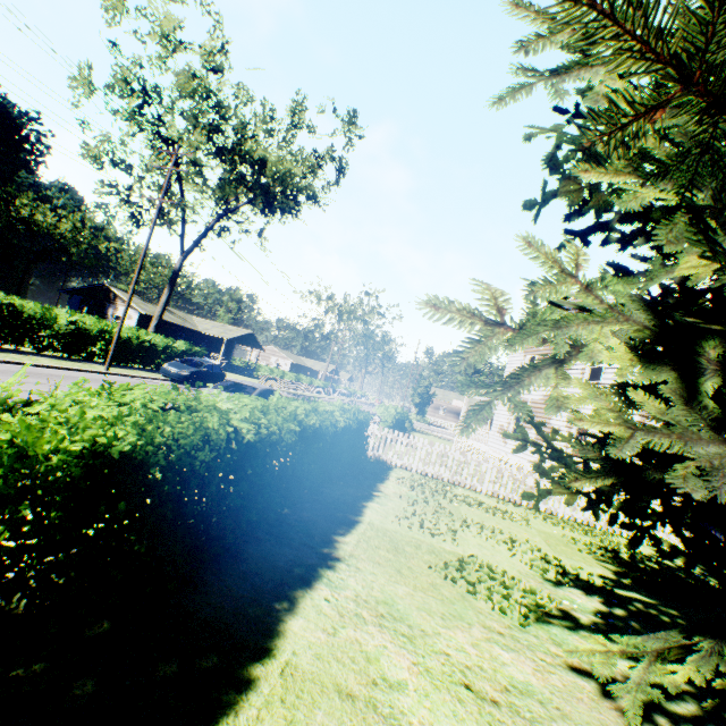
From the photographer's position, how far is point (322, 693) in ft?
9.43

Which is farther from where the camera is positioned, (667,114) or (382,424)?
(382,424)

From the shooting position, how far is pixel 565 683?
12.4ft

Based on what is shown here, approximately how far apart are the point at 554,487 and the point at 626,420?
2.99 metres

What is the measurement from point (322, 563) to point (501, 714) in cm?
251

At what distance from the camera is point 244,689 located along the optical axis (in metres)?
2.73

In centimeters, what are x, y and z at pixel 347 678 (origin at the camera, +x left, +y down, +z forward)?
(13, 269, 309)

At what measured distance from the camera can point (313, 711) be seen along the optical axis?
2697 millimetres

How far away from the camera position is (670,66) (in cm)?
119

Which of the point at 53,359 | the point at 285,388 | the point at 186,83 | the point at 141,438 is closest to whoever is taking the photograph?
the point at 141,438

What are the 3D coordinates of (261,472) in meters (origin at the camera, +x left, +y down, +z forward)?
(1.32, 1.43, 4.73)

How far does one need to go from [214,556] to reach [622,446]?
4505mm

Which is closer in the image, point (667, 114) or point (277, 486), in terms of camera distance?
point (667, 114)

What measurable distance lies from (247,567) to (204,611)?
93cm

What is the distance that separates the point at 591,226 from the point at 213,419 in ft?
19.9

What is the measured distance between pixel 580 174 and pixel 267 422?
428cm

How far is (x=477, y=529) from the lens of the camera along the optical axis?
27.6 feet

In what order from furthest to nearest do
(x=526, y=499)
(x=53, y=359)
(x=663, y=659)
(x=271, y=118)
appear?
(x=271, y=118), (x=53, y=359), (x=526, y=499), (x=663, y=659)

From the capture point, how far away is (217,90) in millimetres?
21594

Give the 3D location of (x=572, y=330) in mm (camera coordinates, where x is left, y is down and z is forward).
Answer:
(-1893, -292, 3283)

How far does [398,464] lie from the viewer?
13.3 metres

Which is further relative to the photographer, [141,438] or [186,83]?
[186,83]

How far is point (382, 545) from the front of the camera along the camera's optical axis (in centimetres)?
606
